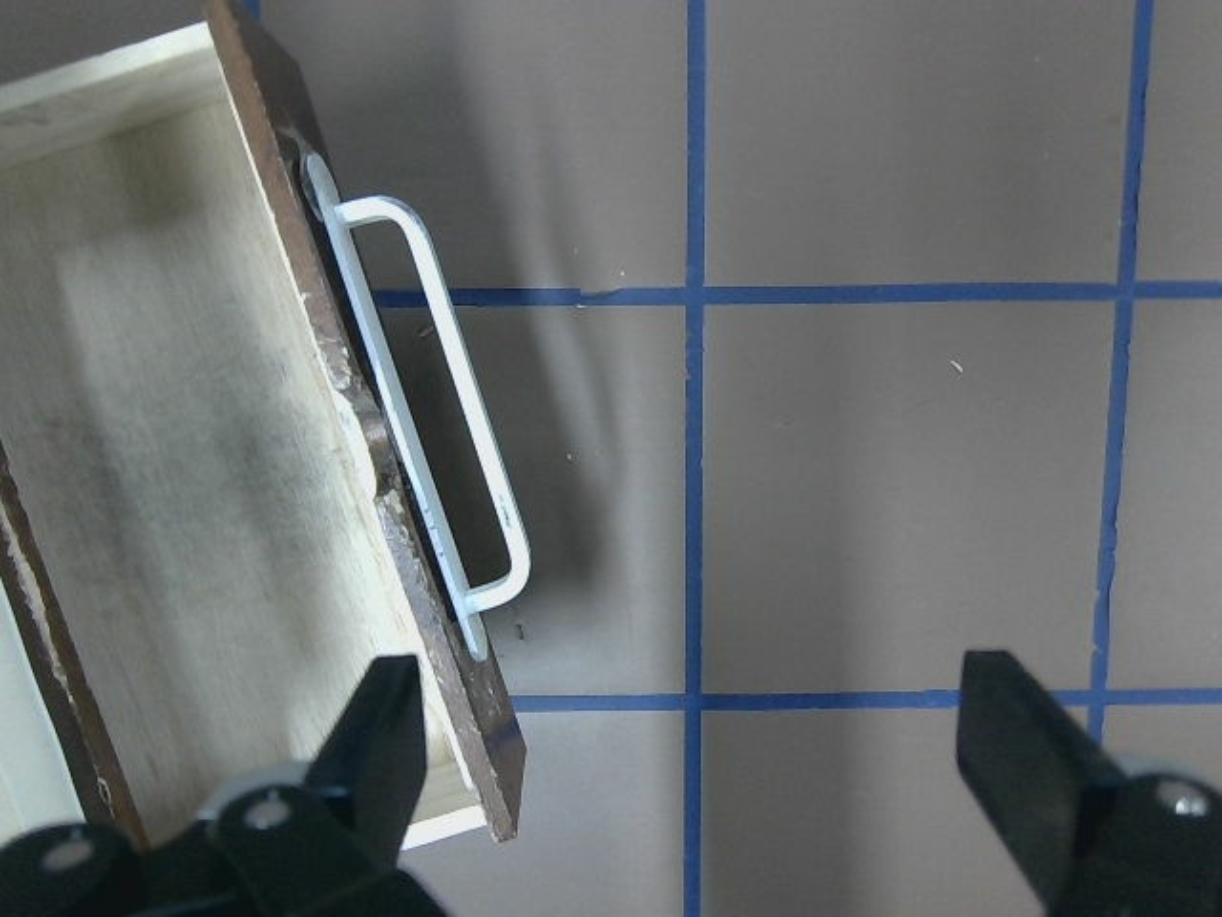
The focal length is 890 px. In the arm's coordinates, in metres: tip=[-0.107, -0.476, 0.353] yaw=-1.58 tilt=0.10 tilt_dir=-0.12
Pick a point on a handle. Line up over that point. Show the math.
Handle: pixel (340, 214)
Going straight down, the gripper lands at: (655, 459)
Error right in the image ~ -0.119 m
Error up in the image ~ 0.112 m
Image right, in the arm's axes = (cos(yaw), sin(yaw)) = (cos(-1.58), sin(-1.58)) = (-0.009, -1.000)
Image up, in the arm's axes = (-sin(yaw), cos(yaw)) = (1.000, -0.009)
Move = error right * image right + error up * image up = -0.119 * (-0.009, -1.000) + 0.112 * (1.000, -0.009) = (0.113, 0.118) m
Goal = tip + move = (-0.107, -0.476) + (0.113, 0.118) = (0.006, -0.358) m
Length of the move = sqrt(0.113**2 + 0.118**2) = 0.163 m
Lined up before moving (within 0.02 m)? 0.163 >= 0.02, so no
